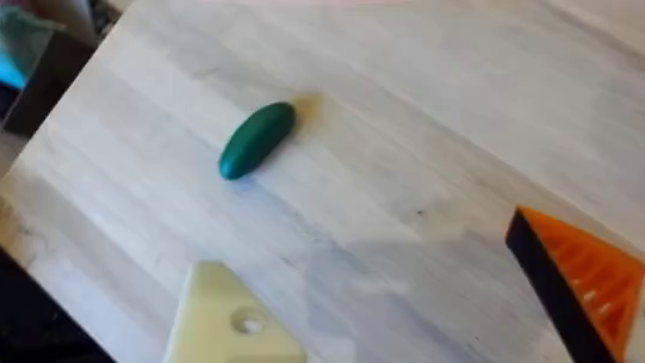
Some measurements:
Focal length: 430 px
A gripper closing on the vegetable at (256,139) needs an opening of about 3.9 cm.
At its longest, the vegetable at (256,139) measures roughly 9.3 cm.
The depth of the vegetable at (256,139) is 40.4 cm.
